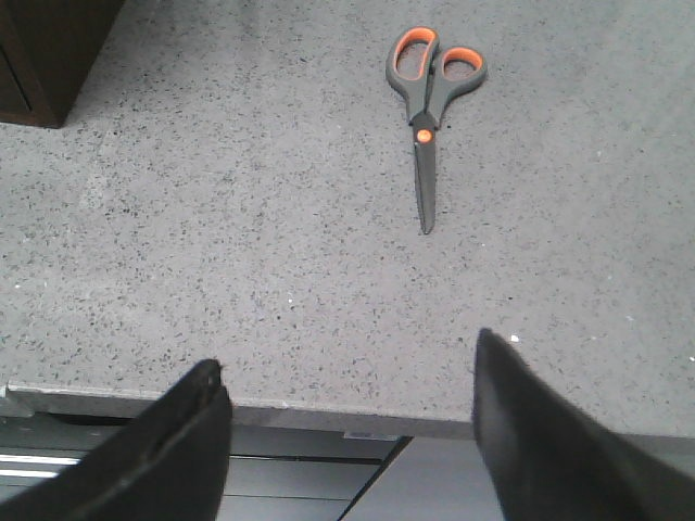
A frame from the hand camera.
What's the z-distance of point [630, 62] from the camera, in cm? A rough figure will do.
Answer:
47 centimetres
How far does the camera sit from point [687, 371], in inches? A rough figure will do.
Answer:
12 inches
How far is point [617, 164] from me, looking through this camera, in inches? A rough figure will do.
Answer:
16 inches
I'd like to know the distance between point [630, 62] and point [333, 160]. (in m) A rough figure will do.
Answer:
0.29 metres
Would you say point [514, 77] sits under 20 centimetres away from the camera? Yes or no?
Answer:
No
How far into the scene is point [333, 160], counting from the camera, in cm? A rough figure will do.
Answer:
37 centimetres
